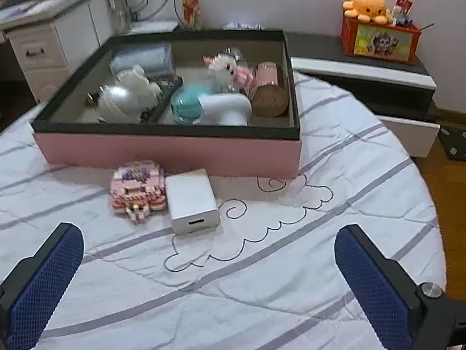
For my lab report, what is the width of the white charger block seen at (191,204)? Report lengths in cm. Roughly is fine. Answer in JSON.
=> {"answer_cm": 4}
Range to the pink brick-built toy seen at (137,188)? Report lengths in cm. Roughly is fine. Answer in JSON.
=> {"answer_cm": 26}
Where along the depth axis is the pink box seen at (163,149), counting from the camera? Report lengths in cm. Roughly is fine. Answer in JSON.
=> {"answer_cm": 28}
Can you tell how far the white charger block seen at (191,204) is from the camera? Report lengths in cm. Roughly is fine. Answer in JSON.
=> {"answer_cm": 24}
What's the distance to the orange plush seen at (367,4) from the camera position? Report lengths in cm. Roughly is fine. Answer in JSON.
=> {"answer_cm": 96}
